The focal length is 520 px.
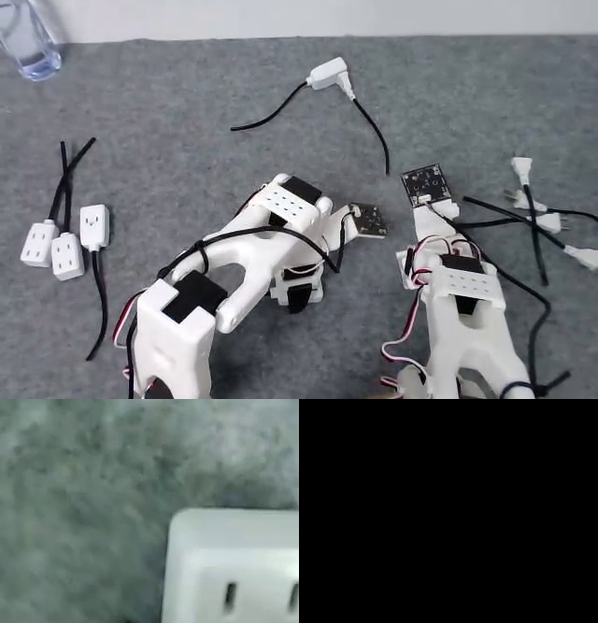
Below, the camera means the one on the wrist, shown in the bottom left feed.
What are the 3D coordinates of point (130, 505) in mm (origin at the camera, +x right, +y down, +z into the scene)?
(-4, -1, 103)

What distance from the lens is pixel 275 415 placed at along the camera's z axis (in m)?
0.095

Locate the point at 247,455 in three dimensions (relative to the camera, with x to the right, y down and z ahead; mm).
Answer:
(19, -11, 99)

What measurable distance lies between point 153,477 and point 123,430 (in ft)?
0.036

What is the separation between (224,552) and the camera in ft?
0.297

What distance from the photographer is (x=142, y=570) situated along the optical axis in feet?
0.364

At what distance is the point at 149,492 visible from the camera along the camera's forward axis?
0.101m

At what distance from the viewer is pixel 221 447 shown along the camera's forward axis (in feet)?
0.320

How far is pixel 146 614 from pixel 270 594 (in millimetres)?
36

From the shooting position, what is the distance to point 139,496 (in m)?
0.102

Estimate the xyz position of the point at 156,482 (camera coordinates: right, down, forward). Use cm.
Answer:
(0.1, -0.5, 10.0)

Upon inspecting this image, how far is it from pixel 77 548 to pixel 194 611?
2.9 centimetres

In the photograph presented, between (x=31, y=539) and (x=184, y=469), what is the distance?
3.4 cm

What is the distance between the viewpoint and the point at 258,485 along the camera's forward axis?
4.03 inches

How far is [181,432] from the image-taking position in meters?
0.096

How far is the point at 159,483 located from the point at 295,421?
2.8 cm

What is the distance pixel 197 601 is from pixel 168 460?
2.7cm

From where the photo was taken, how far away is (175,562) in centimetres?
9.7
